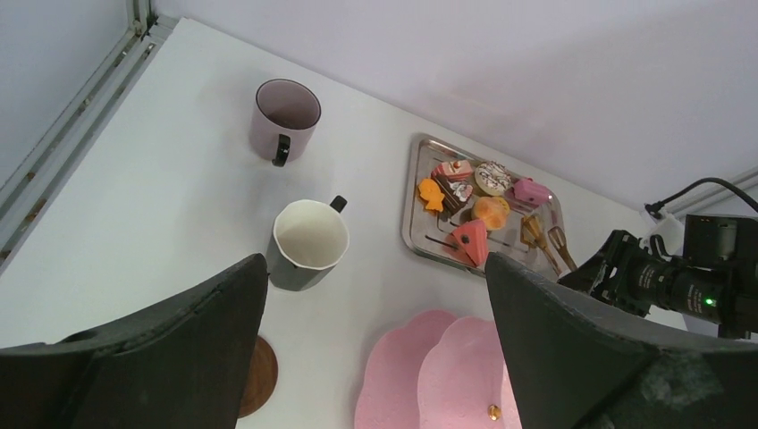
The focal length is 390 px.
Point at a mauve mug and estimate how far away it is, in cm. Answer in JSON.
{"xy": [288, 106], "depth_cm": 57.3}
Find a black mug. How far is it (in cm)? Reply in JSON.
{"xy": [308, 243], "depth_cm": 48.6}
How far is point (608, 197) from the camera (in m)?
0.914
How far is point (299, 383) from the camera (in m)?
0.444
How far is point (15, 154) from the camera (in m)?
0.456
